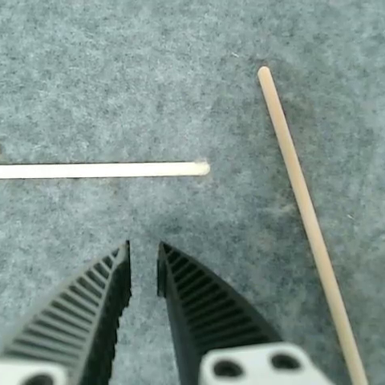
Report the depth value at point (x=175, y=100). 0.186m
Camera-to-lone stick near (x=65, y=170) range? 0.178m
How far does the camera sit from point (x=317, y=207)? 0.189m
